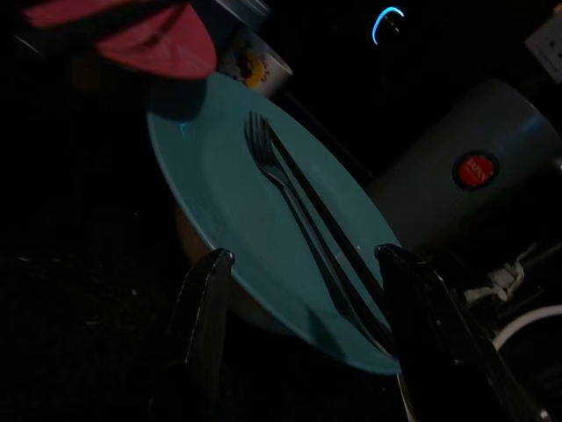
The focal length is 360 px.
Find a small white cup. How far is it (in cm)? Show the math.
Position in the image: (248, 61)
Endpoints: (229, 46), (281, 85)
Size in the image = √((281 - 229)² + (85 - 46)²) = 65 px
True size ≈ 8.1 cm
Depth = focal length × true size / size in the image = 360 × 8.1 / 65 = 44.9 cm
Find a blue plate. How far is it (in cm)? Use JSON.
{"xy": [239, 213], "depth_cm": 18.7}
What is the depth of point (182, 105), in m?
0.189
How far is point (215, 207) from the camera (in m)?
0.164
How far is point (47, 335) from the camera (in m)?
0.129
